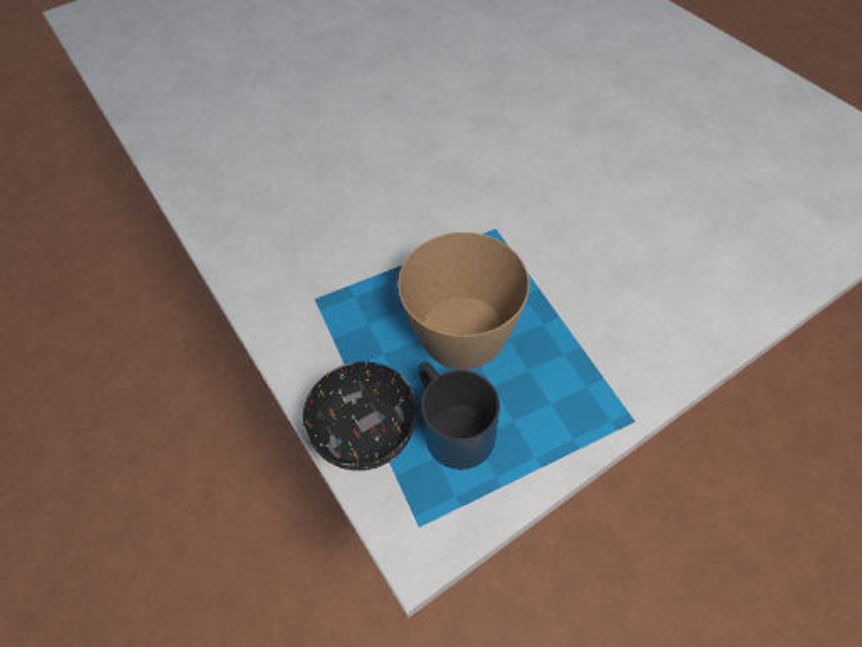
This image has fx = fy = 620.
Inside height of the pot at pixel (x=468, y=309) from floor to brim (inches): 3.7 in
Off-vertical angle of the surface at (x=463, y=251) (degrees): 9 deg
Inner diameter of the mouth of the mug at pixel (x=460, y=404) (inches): 2.7 in
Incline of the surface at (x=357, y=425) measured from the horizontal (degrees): 0 deg
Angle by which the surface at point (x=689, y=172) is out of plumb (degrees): 90 deg
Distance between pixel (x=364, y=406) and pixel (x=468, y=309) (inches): 6.8 in
